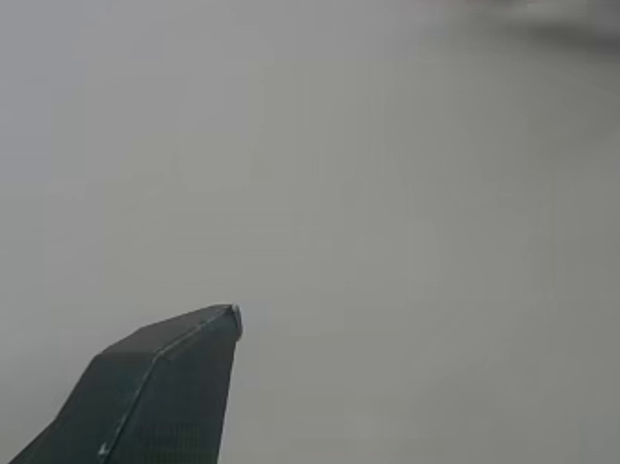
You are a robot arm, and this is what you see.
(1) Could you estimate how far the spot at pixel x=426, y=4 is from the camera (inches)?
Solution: 10.2
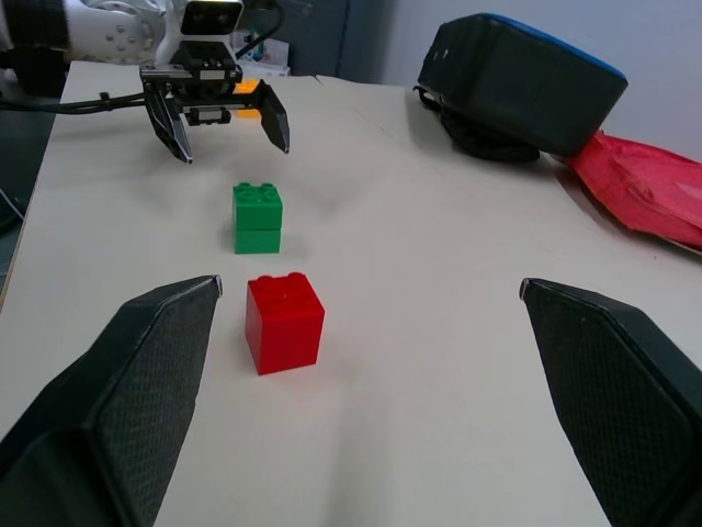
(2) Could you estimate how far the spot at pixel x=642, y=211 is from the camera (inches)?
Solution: 17.4
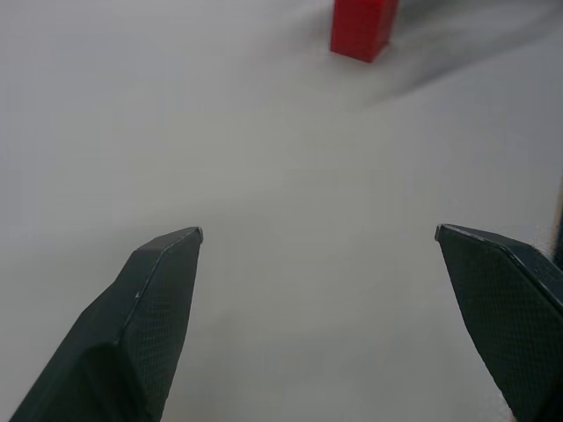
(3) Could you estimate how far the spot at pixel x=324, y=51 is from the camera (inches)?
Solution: 8.9
